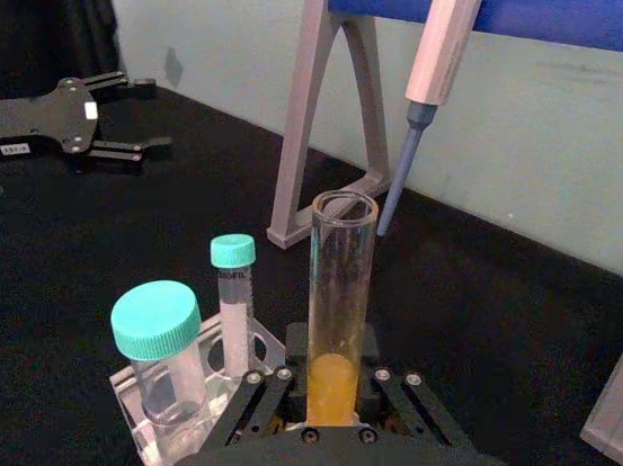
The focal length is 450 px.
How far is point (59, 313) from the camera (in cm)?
34.3
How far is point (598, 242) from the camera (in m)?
0.383
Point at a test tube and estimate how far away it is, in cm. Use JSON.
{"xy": [350, 266], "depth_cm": 11.8}
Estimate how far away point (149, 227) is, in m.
0.442
